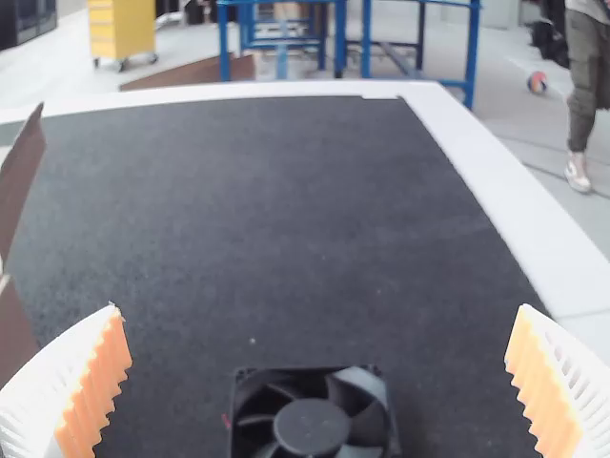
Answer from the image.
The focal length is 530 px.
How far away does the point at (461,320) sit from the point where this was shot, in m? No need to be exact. Roughly 0.37 m.
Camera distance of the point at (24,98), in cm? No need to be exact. Roughly 274 cm.
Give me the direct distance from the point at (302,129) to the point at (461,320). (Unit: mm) Roughly 345 mm.
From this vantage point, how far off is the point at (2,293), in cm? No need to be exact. Roughly 30 cm.
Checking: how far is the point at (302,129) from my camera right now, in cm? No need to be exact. Roughly 63 cm.
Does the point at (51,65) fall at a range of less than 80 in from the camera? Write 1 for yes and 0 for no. 0
